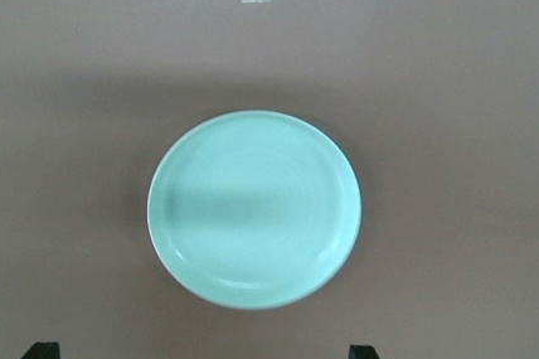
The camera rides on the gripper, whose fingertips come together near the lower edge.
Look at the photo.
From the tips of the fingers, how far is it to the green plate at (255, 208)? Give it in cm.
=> 27.6 cm
